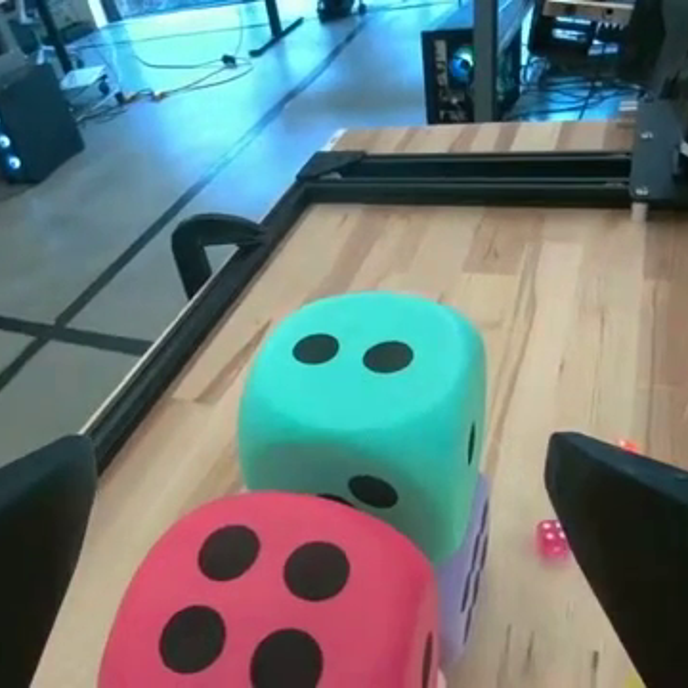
1. I'm aiming for the cyan die at (365, 392): left or right from here?
right
2. I'm aiming for the purple die at (457, 572): left or right from here?
right
3. Is the red die at (283, 593) within a radius of 40 millimetres around the gripper fingertips? Write 1 for yes and 0 for no.
0
4. If the gripper moves 80 millimetres in the direction it points, is it still short of the purple die at (457, 572), or not? Write 1 for yes and 0 for no.
1
